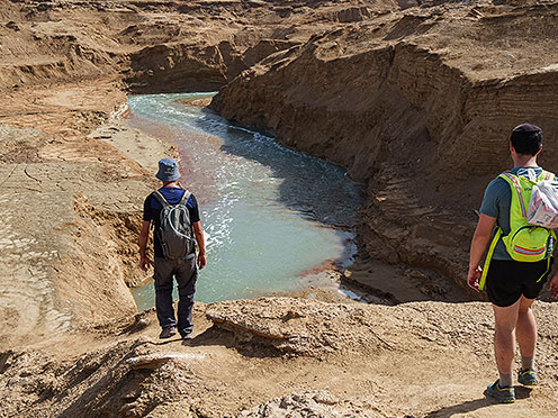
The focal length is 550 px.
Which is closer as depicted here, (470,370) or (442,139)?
(470,370)

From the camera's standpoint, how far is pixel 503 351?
3.40 metres

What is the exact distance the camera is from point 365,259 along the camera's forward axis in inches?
453

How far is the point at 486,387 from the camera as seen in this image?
3.80 m

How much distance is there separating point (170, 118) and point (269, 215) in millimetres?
13721

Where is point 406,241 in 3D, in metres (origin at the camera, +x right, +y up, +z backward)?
(2.53, -0.63, -11.10)

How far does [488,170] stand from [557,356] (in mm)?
7763

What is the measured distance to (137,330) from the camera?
554cm

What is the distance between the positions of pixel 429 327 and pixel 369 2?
1903 inches

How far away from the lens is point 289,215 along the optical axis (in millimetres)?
14002

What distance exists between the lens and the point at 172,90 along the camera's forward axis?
109 feet

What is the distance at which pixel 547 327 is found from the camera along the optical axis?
469 cm

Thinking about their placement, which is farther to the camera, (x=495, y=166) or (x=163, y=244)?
(x=495, y=166)

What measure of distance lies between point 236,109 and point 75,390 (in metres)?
22.0

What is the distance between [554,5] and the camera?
13.5m

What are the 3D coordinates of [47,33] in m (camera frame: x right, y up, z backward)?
(-14.51, 11.05, -34.24)

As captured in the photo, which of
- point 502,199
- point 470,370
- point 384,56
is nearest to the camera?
point 502,199

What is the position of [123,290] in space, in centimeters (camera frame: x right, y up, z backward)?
(-254, -133, -899)

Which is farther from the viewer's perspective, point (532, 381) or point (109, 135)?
point (109, 135)

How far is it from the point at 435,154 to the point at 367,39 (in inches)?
339

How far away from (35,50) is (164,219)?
31.9 meters

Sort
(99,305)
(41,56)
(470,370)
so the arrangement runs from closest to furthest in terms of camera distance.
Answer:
(470,370), (99,305), (41,56)

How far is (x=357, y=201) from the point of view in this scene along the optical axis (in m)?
15.0
